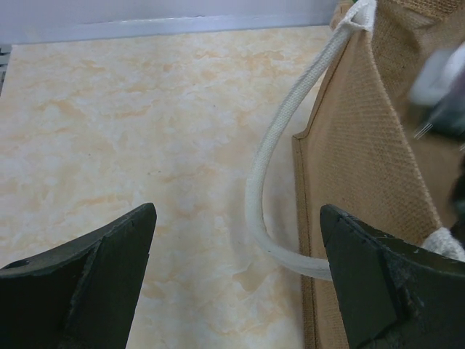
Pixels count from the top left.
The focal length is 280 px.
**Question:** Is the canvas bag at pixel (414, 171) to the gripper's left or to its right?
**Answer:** Should be right.

